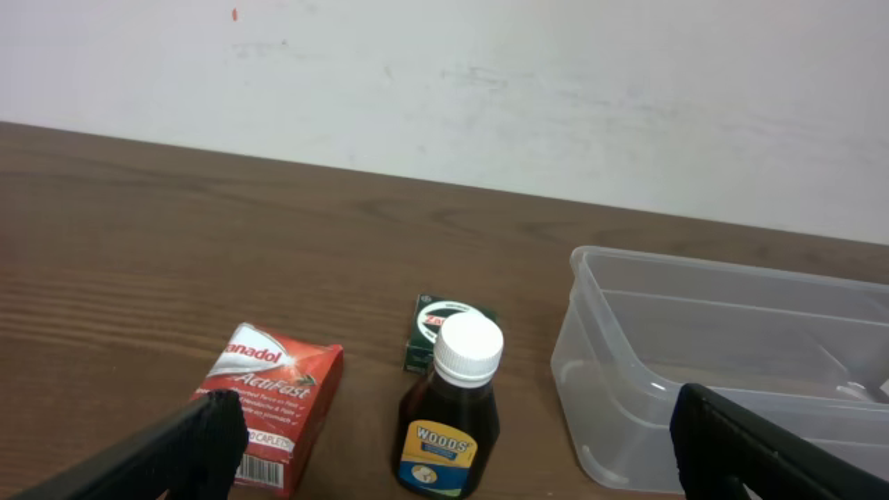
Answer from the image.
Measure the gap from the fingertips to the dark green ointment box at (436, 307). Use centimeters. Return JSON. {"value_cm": 24.9}
